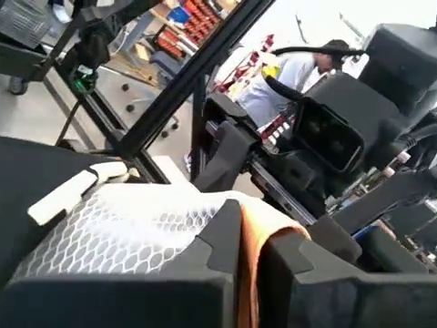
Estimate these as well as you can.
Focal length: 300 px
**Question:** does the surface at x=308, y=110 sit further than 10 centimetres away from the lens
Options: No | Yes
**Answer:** Yes

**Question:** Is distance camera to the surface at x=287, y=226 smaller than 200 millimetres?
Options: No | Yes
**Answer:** Yes

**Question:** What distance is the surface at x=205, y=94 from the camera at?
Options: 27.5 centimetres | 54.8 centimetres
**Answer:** 54.8 centimetres

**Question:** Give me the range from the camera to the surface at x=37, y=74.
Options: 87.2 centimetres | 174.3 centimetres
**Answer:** 174.3 centimetres

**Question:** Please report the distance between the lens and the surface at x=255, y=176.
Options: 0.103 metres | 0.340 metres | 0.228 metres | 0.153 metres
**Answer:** 0.228 metres

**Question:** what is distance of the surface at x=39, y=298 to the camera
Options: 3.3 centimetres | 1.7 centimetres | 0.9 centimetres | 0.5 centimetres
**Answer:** 3.3 centimetres

